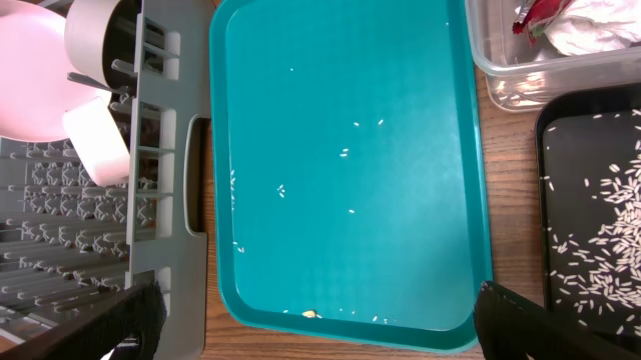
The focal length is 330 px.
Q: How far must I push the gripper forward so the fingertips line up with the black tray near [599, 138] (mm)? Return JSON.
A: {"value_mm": 168}
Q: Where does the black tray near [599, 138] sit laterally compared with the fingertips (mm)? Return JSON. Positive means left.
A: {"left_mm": -216}
